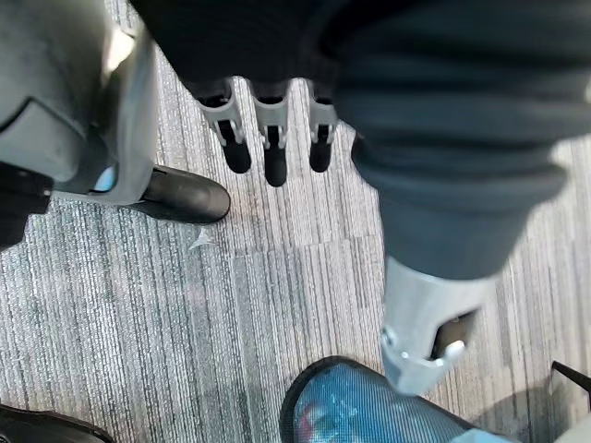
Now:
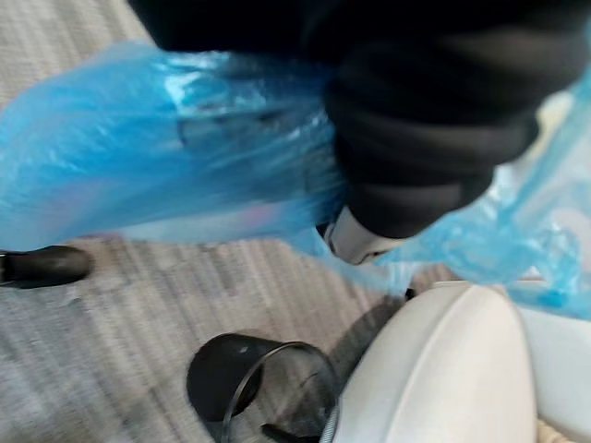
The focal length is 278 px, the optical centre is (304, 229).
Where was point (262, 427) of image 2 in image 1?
out of view
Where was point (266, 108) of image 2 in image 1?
out of view
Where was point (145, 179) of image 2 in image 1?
out of view
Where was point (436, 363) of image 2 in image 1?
out of view
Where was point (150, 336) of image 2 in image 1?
[262, 324]
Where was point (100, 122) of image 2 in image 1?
out of view
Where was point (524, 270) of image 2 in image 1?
out of view
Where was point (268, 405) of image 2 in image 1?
out of view
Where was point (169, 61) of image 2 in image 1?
out of view
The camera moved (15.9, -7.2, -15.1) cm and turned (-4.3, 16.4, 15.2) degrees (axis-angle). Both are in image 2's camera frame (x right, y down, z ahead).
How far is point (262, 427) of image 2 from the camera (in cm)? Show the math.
Match in image 1: out of view, so can't triangulate
Estimated depth ≈ 66.4 cm
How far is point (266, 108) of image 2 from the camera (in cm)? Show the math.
Match in image 1: out of view, so can't triangulate
Estimated depth ≈ 7.5 cm
